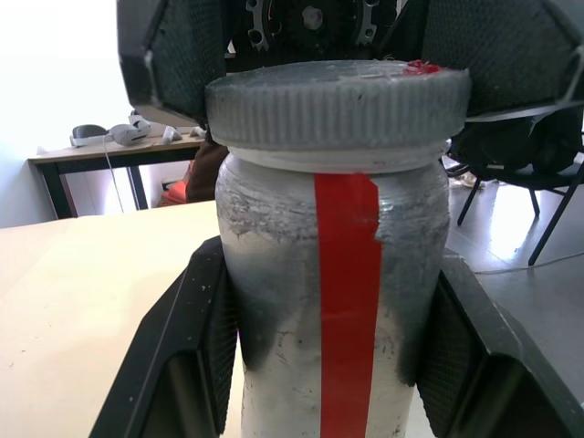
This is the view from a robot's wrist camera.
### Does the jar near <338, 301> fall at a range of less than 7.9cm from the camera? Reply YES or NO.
YES

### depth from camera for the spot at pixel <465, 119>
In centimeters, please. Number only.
6.3

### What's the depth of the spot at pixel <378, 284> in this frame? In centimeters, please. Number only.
6.2

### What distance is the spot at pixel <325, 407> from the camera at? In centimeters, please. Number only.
7.4

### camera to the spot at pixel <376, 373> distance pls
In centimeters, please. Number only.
7.1

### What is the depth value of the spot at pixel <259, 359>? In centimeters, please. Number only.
7.5

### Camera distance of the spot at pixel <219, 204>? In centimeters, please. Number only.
6.9

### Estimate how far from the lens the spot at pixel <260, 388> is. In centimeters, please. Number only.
7.9

